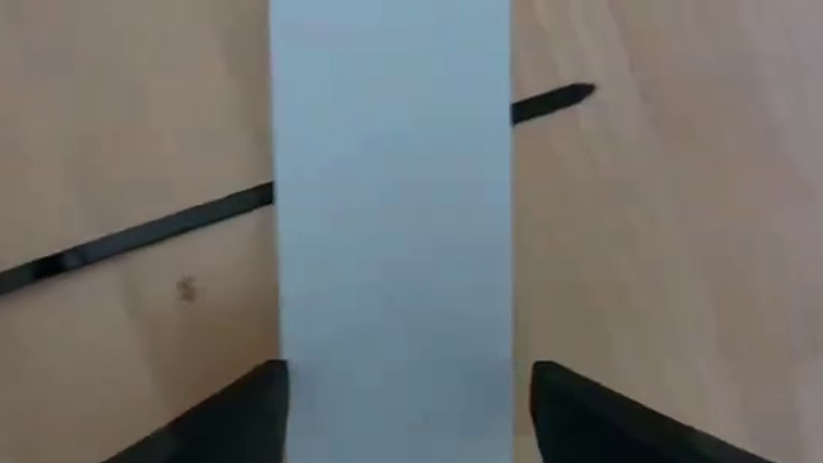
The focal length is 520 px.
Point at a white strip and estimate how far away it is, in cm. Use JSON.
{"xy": [393, 133], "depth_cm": 11.6}
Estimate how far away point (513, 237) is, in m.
0.127
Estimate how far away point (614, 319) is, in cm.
12.7
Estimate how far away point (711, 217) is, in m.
0.126
